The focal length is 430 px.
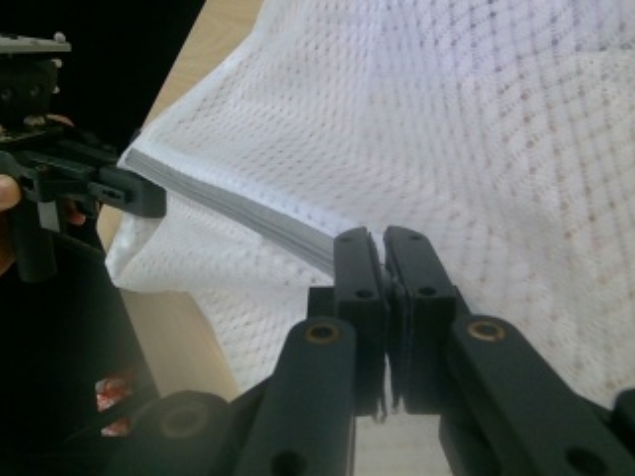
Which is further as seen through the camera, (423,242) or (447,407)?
(423,242)

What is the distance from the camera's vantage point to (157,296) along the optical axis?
1.102 feet

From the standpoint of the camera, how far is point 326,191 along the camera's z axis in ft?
0.58

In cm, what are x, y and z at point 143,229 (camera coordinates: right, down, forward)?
(-9.4, -0.5, 23.8)

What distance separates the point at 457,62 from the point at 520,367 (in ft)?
0.43

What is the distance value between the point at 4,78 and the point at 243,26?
20.5 centimetres

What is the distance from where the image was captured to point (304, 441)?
50 mm

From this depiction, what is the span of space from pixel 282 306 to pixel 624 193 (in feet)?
0.43

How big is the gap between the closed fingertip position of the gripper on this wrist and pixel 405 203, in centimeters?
5.8

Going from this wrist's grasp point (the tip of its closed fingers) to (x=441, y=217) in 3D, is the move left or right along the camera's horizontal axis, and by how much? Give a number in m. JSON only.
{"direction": "right", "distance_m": 0.030}

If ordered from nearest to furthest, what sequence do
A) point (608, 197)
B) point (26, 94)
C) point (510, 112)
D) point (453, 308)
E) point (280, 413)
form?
point (280, 413) → point (453, 308) → point (608, 197) → point (510, 112) → point (26, 94)

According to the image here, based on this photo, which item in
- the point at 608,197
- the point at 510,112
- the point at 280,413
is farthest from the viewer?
the point at 510,112

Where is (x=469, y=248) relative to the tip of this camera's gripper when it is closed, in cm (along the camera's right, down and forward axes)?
(3.3, -0.3, 2.1)

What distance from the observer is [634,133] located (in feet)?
0.31

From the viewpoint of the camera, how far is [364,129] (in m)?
0.20

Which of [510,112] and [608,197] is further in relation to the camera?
[510,112]

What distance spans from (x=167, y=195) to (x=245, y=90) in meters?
0.07

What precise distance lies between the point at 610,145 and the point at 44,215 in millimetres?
267

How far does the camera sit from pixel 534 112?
4.86 inches

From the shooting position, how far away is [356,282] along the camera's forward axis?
0.270 ft

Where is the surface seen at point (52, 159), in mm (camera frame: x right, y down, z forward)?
(-142, -42, 237)

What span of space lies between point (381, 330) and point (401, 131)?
12.3cm

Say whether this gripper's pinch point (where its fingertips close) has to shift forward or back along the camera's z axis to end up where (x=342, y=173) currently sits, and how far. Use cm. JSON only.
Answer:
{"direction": "forward", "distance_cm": 7.5}

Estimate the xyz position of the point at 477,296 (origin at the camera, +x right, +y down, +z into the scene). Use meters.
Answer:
(0.045, 0.016, 0.119)

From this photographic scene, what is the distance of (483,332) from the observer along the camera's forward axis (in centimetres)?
6.9

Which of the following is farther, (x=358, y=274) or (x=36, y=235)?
(x=36, y=235)

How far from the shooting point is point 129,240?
0.772 feet
